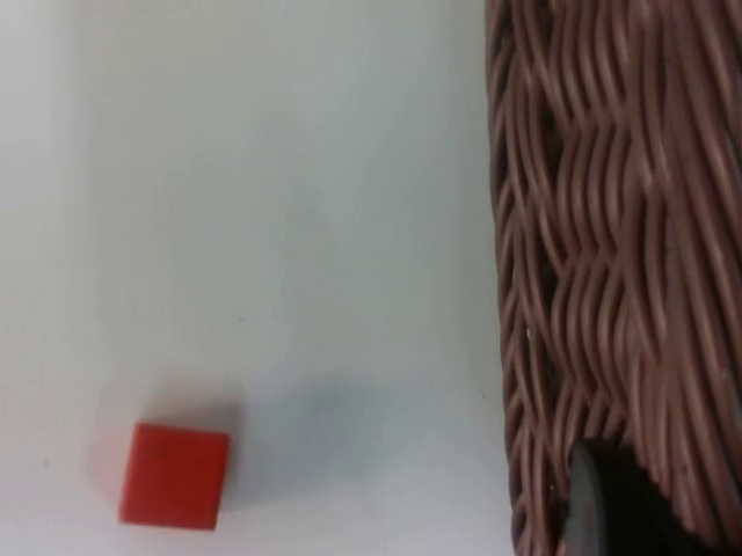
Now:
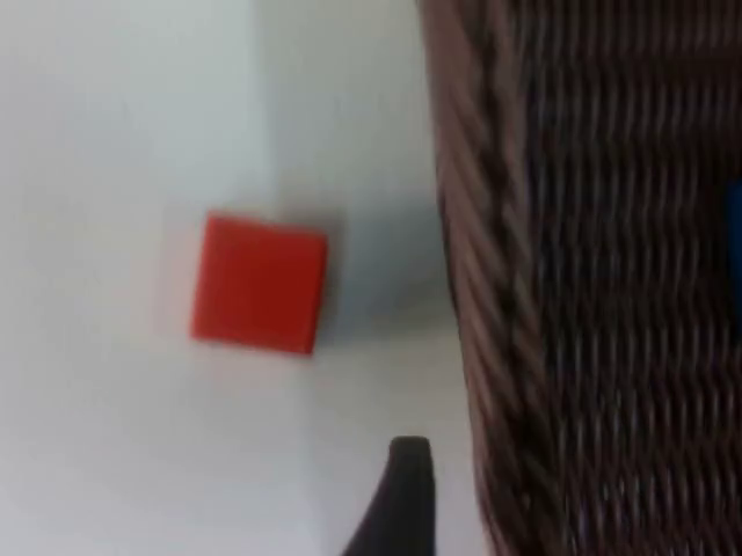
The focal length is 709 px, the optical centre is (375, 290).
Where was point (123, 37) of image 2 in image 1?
[67, 273]
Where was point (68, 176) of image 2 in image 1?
[20, 388]
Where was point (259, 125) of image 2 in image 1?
[176, 334]
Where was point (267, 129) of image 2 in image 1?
[183, 336]
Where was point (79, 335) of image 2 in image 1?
[26, 517]
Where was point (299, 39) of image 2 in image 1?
[210, 264]
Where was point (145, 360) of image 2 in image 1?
[80, 534]
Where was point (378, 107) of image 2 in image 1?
[273, 312]
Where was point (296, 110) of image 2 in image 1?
[207, 320]
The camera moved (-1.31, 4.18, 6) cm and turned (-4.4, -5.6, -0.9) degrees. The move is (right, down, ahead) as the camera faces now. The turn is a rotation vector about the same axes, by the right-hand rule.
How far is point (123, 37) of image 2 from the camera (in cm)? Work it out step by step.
Same point in image 1: (67, 273)
Lens distortion: small
With the camera's turn undone = (67, 273) rotated by (4.4, 5.6, 0.9) degrees = (146, 216)
Shift in y = 216 - 37 = 179 px
Pixels from centre = 216 - 290 = -74 px
Depth = (focal length × move down - pixels from centre × move ahead) / shift = (709 × 4.18 - (-74) × 6) / 179 = (2963.62 - (-444)) / 179 = 3407.62 / 179 = 19.0 cm
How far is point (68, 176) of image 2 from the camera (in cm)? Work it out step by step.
Same point in image 1: (20, 388)
Lens distortion: small
With the camera's turn undone = (20, 388) rotated by (4.4, 5.6, 0.9) degrees = (104, 325)
Shift in y = 325 - 176 = 149 px
Pixels from centre = 325 - 290 = 35 px
Depth = (focal length × move down - pixels from centre × move ahead) / shift = (709 × 4.18 - 35 × 6) / 149 = (2963.62 - 210) / 149 = 2753.62 / 149 = 18.5 cm
